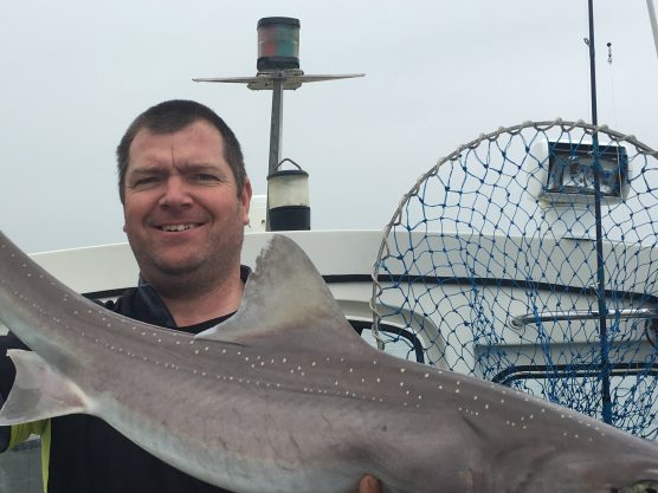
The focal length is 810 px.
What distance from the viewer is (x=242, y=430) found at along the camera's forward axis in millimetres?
1849

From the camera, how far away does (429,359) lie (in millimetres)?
4480

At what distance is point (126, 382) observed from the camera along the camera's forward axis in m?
1.95

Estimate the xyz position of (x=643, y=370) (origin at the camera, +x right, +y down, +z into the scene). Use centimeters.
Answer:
(161, 65, 442)

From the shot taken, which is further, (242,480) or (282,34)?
(282,34)

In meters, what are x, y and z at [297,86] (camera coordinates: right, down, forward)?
(-0.24, -1.18, 6.05)

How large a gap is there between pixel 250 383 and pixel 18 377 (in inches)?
24.3

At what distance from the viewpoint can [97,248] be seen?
160 inches

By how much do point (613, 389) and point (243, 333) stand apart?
10.4 feet

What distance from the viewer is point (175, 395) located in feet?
6.30

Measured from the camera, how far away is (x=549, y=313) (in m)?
4.72

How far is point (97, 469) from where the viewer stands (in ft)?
7.93

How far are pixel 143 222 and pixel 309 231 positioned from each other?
71.7 inches

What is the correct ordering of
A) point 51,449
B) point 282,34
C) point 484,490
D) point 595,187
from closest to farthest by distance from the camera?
point 484,490
point 51,449
point 595,187
point 282,34

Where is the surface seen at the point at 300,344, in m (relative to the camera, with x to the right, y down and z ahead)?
(-0.07, 0.24, 1.98)

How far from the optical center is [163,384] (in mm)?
1938

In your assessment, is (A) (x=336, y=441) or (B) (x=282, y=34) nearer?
(A) (x=336, y=441)

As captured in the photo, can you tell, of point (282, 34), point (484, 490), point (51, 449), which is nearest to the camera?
point (484, 490)

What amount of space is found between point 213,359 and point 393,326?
2.50m

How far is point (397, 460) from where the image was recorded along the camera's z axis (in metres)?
1.77

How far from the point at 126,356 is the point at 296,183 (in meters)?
2.85

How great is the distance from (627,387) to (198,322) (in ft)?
9.78

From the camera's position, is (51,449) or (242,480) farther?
(51,449)
